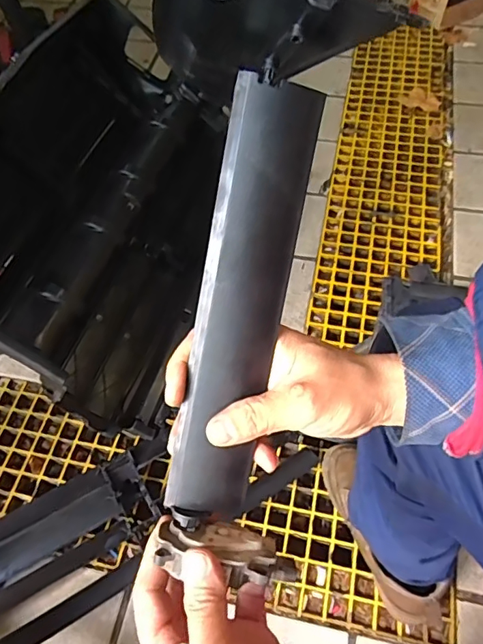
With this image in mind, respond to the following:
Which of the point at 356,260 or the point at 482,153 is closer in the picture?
the point at 356,260

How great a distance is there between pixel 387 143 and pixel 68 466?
3.728ft

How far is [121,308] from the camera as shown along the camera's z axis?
1005 mm

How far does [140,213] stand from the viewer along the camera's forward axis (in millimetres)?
992

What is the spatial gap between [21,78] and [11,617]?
41.18 inches

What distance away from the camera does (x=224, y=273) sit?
313mm

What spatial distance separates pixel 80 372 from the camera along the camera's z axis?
92.6 cm

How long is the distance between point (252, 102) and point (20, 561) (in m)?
0.81

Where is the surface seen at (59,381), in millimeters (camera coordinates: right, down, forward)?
(-274, 90, 754)

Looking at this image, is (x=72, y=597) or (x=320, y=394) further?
(x=72, y=597)

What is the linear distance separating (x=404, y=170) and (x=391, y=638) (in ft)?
3.46

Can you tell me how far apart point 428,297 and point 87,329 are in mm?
697

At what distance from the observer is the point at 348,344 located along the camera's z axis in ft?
3.42

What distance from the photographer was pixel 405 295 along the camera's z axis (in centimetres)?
107.2

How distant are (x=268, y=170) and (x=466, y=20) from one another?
1739 millimetres

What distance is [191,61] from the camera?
326 millimetres

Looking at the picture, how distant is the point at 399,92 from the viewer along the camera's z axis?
148.1 cm

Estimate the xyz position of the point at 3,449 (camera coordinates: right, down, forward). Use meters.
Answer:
(-0.461, 0.248, 0.969)

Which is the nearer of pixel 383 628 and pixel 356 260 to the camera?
pixel 383 628

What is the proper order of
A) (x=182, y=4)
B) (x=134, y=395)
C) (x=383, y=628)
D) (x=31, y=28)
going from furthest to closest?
(x=31, y=28) > (x=134, y=395) > (x=383, y=628) > (x=182, y=4)

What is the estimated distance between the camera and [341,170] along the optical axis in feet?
4.33

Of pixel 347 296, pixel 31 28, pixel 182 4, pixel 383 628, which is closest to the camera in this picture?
pixel 182 4

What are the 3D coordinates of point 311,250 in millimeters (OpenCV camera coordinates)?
(166, -171, 1186)
